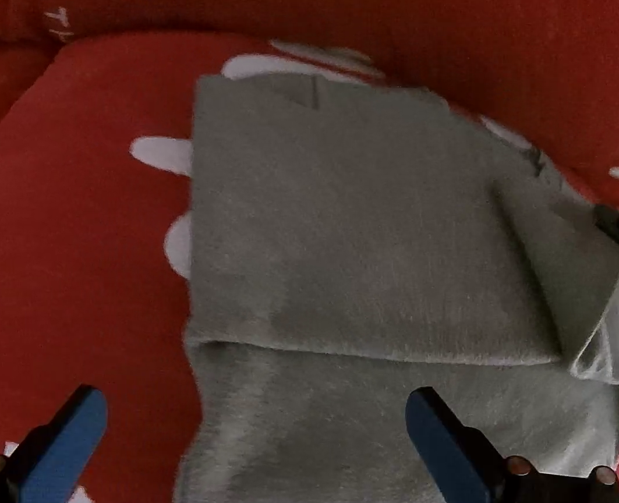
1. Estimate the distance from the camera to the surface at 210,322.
0.159 m
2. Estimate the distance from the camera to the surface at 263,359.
0.167 m
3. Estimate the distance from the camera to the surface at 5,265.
0.160 m
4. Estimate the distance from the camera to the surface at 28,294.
0.156 m
